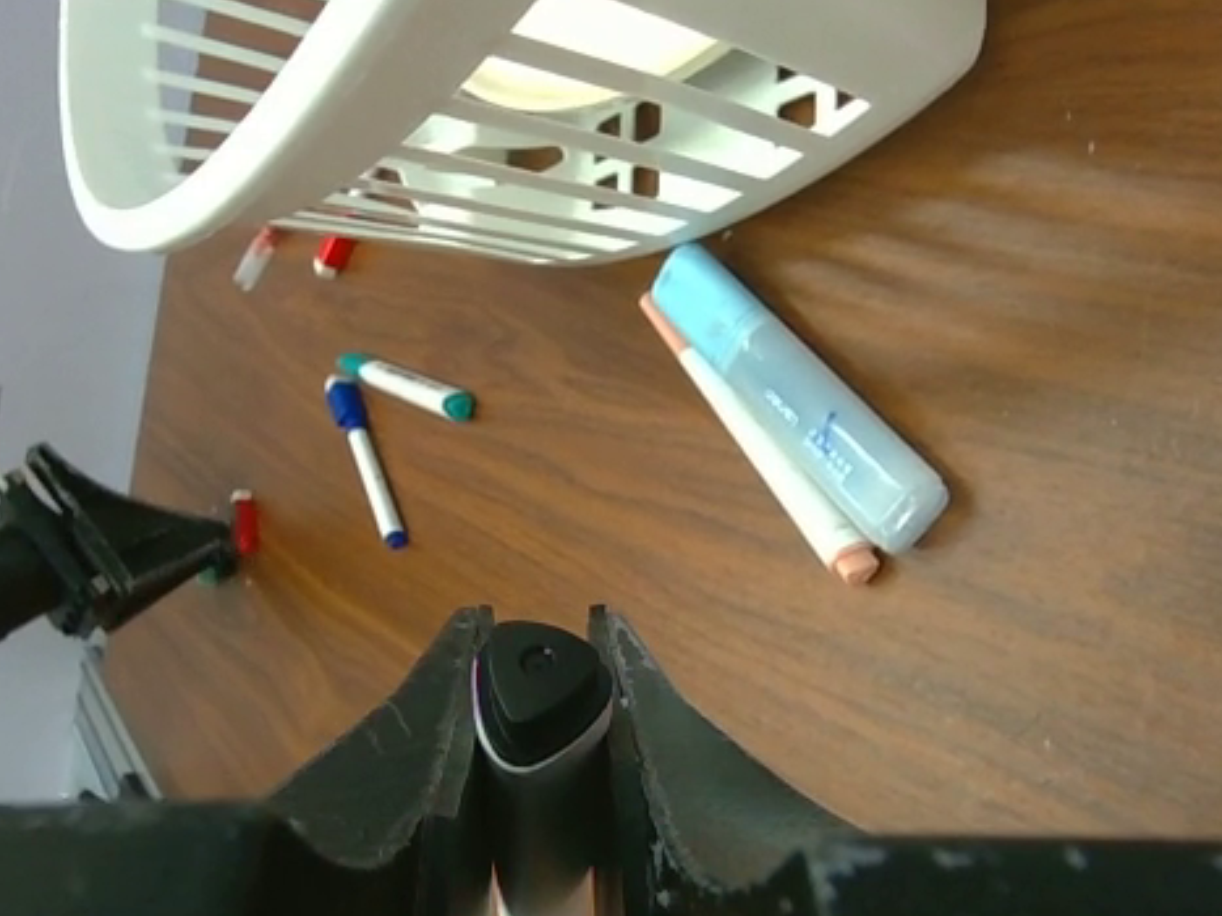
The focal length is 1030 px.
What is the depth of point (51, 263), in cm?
82.5
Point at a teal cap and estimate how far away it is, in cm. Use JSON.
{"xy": [699, 294], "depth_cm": 30.5}
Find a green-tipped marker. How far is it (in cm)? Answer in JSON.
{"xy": [443, 399], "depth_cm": 43.8}
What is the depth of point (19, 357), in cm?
83.3
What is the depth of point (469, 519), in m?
0.43
